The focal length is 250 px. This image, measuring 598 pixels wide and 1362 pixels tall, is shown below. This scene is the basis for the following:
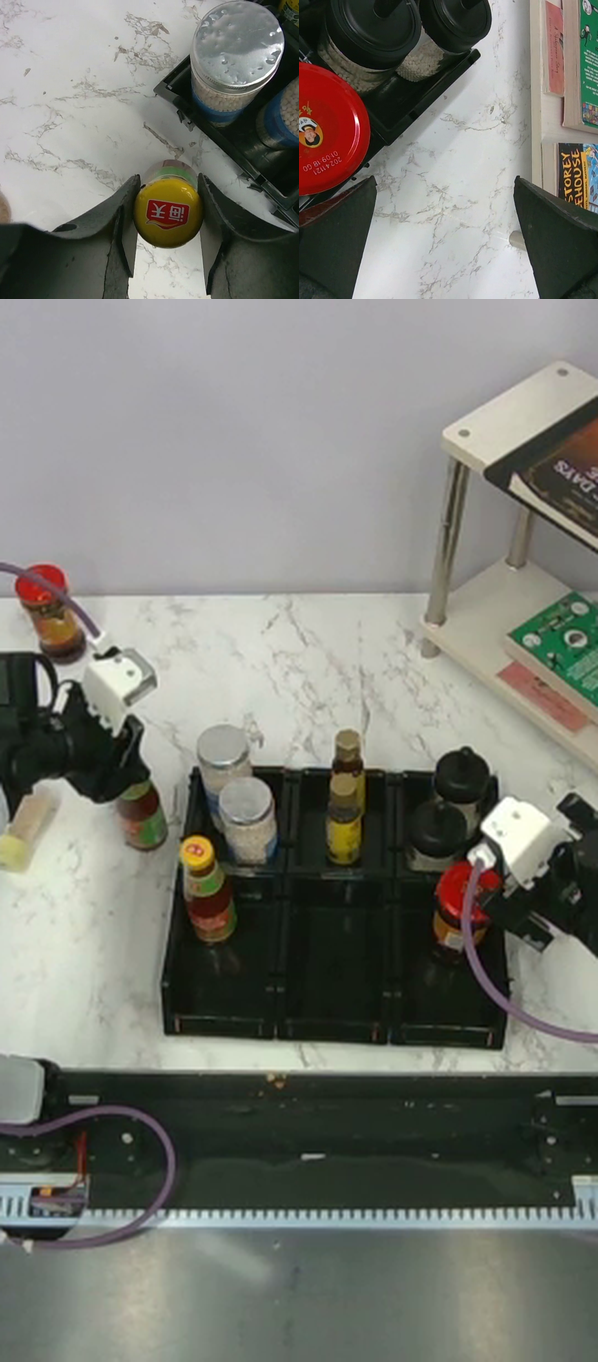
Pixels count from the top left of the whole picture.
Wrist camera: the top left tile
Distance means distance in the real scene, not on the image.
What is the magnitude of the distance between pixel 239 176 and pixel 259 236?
0.243 meters

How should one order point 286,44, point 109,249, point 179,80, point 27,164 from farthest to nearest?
point 27,164 > point 179,80 > point 286,44 > point 109,249

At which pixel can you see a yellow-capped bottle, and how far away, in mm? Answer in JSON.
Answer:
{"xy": [169, 213], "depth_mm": 112}

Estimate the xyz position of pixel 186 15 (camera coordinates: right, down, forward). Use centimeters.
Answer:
(4.7, -17.2, 30.9)

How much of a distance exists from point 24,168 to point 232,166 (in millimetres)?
265

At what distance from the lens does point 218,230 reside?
0.252ft

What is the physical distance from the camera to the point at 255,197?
0.935 feet

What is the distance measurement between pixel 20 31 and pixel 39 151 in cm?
16.3

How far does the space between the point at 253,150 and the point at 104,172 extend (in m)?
0.186

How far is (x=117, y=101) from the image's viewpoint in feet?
1.039

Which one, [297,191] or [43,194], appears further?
[43,194]

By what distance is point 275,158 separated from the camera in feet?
0.921

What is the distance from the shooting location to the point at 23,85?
33.7 cm

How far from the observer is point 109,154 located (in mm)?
315

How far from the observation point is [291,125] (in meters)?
0.189

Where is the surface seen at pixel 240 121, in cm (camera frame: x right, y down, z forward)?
(11.2, -3.5, 29.0)

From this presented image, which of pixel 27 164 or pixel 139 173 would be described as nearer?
pixel 139 173

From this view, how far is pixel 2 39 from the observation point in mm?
345
